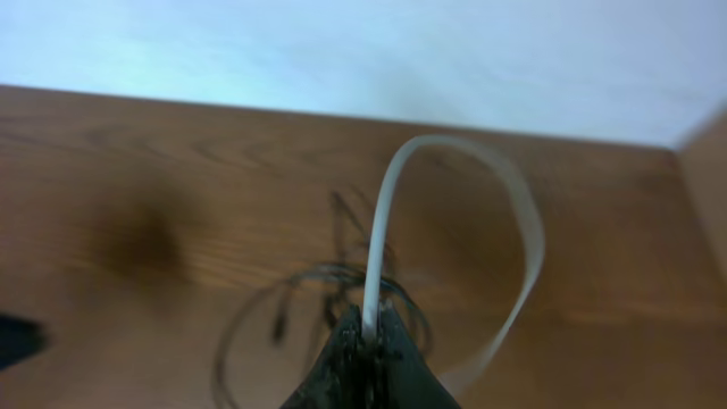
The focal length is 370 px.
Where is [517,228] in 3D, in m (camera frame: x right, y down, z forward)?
(0.259, 0.043, 0.606)

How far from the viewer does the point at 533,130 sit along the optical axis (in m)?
0.711

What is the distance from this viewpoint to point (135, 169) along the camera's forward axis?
63.2 centimetres

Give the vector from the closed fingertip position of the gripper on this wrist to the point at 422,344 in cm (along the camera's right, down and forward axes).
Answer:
(8.7, 16.4, 42.0)

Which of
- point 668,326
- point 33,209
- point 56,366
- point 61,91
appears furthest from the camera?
point 61,91

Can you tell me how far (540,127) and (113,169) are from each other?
78.3 centimetres

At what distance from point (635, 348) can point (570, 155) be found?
1.105ft

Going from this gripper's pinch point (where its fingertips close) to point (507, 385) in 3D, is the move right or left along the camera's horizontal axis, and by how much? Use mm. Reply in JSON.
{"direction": "right", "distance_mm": 199}

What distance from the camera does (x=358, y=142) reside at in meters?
0.677

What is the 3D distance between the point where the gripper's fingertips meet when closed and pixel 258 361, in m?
0.461

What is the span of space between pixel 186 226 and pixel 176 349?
0.607 ft

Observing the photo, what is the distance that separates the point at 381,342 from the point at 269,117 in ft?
2.218

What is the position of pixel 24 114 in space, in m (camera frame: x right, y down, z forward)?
(-0.625, -0.165, 0.680)

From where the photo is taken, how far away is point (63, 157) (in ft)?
2.094

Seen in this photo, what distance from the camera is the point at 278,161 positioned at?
2.132ft

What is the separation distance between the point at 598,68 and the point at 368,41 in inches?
14.54

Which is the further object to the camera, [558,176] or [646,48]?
[558,176]

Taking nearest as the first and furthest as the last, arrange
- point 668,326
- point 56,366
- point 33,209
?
point 56,366 → point 668,326 → point 33,209

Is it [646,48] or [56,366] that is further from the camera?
[646,48]

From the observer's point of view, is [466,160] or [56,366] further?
[466,160]

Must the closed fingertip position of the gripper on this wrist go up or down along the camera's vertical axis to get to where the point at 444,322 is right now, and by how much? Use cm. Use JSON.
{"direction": "down", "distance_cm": 13.7}

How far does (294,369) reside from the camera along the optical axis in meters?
0.493

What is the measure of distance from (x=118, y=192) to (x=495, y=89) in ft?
2.173

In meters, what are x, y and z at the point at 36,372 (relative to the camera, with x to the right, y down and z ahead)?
(-0.424, 0.222, 0.480)

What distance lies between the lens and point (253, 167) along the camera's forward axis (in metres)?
0.643

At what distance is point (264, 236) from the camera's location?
583 mm

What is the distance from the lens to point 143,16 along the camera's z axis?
559 millimetres
